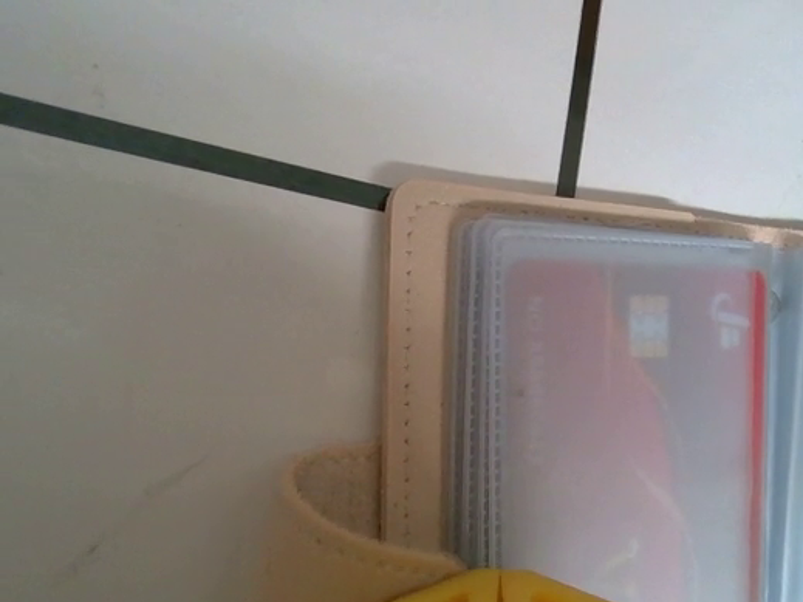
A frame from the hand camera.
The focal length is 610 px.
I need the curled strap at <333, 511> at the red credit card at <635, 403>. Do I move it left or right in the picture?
right
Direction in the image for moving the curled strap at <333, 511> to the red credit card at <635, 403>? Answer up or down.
up
